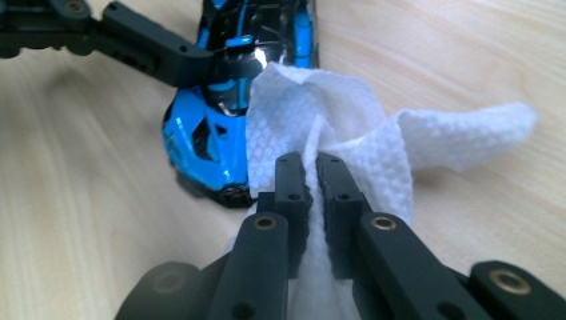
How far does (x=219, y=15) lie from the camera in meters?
0.15

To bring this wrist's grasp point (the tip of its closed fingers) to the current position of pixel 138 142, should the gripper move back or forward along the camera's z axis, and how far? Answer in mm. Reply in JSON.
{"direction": "forward", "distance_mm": 41}

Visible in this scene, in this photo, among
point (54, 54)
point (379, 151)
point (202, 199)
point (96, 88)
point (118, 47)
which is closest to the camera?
point (379, 151)

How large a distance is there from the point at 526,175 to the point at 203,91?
13.3 centimetres

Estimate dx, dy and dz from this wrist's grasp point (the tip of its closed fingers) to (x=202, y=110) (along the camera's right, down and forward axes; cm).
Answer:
(-4.3, -2.8, 1.1)

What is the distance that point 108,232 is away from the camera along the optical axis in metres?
0.13

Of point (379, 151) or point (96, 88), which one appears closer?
point (379, 151)

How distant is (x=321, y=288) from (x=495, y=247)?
0.07 m

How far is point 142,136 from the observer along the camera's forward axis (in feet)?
0.51

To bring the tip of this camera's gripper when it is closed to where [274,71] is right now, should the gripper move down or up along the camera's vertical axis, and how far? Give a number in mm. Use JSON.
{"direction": "up", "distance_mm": 34}

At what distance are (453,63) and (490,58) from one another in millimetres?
17

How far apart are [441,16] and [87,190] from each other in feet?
0.69

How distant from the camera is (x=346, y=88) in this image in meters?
0.09

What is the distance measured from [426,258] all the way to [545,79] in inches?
4.96

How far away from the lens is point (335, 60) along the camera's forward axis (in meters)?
0.16

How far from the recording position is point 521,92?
126 millimetres

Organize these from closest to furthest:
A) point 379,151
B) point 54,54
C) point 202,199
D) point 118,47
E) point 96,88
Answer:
1. point 379,151
2. point 118,47
3. point 202,199
4. point 96,88
5. point 54,54

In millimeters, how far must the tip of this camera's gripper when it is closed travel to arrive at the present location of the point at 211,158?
37

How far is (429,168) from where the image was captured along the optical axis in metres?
0.12

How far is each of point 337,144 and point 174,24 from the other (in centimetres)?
17.7

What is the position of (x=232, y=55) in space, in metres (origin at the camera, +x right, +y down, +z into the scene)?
(-0.022, -0.045, 0.126)

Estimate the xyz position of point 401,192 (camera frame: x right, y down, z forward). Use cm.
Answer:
(3.5, 1.0, 8.4)

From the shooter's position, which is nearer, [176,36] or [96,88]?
[176,36]

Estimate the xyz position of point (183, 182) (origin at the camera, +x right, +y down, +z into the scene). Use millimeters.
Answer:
(-46, 10, 134)

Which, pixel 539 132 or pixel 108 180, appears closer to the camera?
pixel 539 132

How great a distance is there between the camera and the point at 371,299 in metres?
0.06

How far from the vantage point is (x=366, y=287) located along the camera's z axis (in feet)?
0.21
